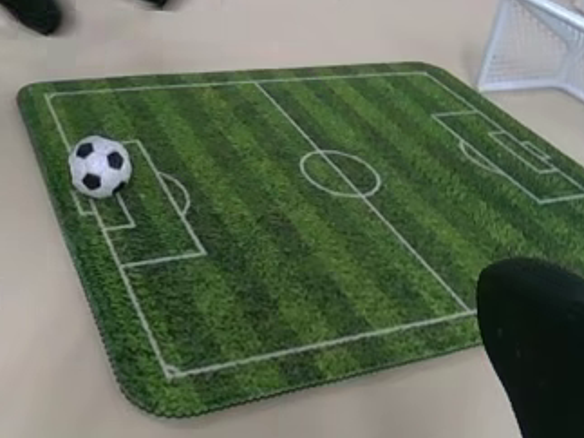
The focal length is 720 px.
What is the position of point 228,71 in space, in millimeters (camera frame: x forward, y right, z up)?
(368, -33, 76)

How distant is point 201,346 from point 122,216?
0.07m

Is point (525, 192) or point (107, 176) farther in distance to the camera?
point (525, 192)

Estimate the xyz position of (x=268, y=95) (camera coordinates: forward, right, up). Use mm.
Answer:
(353, -12, 61)

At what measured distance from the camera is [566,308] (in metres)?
0.09

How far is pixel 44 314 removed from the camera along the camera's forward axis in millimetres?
207

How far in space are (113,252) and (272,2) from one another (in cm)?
28.7

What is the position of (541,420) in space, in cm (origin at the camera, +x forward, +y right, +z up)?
(9.0, 3.0, -2.5)

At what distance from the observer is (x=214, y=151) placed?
0.987 feet

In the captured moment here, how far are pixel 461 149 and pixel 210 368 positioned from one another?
0.618ft

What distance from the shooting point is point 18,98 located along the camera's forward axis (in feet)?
1.01

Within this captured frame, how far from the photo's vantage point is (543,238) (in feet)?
0.94

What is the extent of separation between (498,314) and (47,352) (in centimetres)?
13.8

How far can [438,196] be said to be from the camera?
0.985 feet

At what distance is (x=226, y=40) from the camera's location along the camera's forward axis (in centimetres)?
40.5

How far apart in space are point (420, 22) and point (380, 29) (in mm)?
40

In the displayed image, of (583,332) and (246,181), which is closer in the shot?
(583,332)

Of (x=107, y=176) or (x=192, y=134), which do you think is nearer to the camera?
(x=107, y=176)

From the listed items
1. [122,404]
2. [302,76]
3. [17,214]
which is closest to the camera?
[122,404]

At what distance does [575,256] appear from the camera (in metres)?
0.28

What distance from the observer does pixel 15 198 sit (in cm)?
25.1

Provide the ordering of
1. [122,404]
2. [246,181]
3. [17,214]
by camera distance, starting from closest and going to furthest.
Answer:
[122,404]
[17,214]
[246,181]

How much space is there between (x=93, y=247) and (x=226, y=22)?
0.764ft
